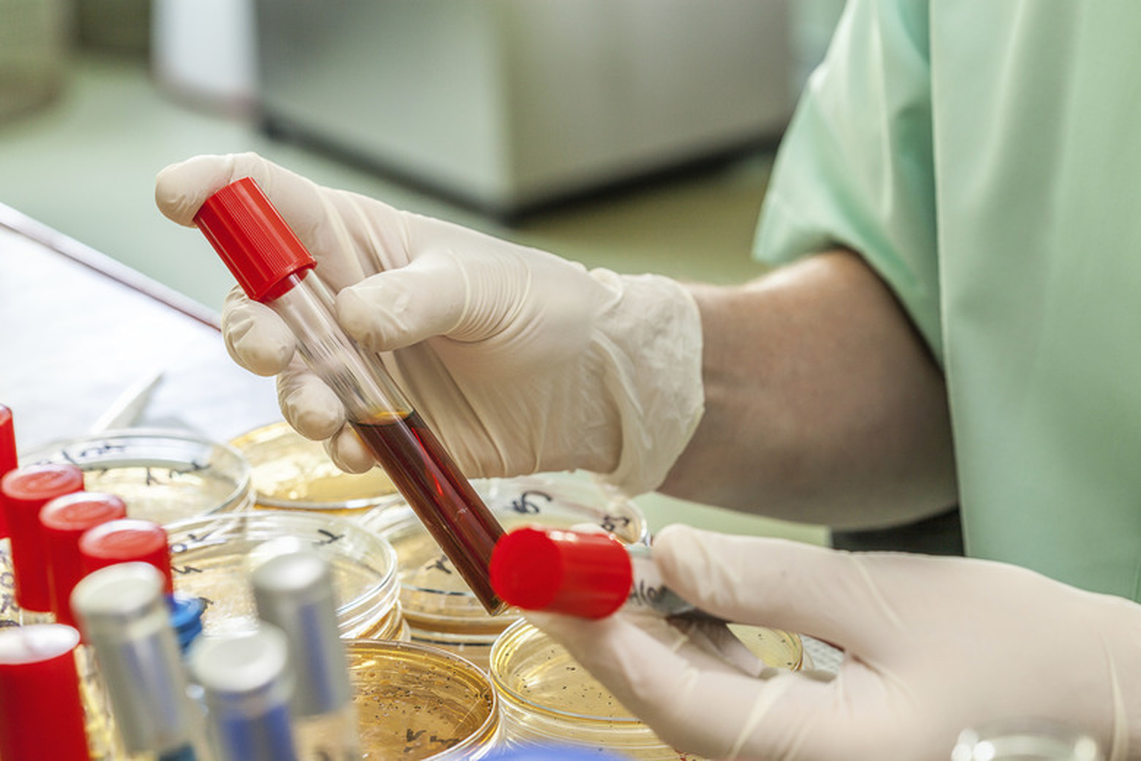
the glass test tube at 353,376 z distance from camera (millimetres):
592
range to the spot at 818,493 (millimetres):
805
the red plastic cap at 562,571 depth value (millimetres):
477
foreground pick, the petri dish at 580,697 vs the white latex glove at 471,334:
petri dish
